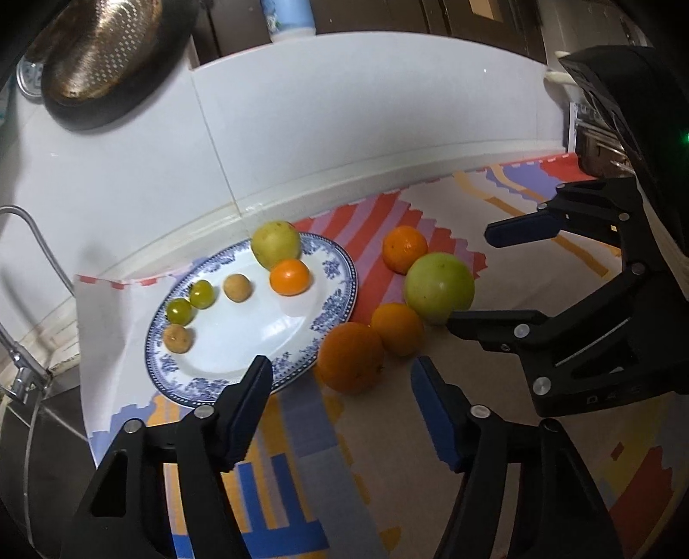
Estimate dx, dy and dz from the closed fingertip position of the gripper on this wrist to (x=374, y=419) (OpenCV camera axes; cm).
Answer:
(1.9, 3.8, 0.9)

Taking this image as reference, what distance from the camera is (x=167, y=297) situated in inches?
10.13

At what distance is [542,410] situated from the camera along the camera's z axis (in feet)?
0.210

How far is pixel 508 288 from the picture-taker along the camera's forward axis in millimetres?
189

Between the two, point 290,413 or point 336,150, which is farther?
point 336,150

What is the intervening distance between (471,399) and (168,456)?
5.94 inches

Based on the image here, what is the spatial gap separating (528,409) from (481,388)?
0.034 meters

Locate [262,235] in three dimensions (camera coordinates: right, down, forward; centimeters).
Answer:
(-7.5, -5.3, 23.9)

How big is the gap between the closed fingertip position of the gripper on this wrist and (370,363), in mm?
18

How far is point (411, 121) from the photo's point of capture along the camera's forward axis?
0.304 meters

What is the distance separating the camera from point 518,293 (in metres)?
0.184

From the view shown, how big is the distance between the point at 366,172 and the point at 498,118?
28.1 cm

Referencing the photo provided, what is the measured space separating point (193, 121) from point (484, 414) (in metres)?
0.351

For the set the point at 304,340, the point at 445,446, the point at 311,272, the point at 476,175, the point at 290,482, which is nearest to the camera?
the point at 445,446

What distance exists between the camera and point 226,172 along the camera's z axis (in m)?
0.274

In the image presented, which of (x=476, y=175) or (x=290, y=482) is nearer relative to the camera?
(x=290, y=482)

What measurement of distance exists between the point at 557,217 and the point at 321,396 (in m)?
0.184

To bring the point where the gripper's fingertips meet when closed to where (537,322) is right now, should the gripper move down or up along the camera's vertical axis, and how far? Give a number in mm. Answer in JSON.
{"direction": "up", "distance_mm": 23}

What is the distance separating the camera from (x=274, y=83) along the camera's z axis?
226mm

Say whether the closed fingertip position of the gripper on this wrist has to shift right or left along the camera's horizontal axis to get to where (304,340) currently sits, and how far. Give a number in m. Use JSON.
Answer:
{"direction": "left", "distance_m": 0.026}

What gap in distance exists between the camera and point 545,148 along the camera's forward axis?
1.245ft

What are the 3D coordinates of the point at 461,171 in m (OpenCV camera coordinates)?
(0.188, -0.190, 0.356)

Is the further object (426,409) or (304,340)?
(304,340)

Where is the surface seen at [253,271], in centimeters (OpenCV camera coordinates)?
(-9.5, -2.2, 27.3)

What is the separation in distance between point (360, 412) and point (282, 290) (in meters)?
0.122

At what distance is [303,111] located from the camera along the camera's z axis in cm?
25.9

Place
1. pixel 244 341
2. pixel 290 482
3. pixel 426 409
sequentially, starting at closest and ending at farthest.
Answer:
pixel 426 409, pixel 290 482, pixel 244 341
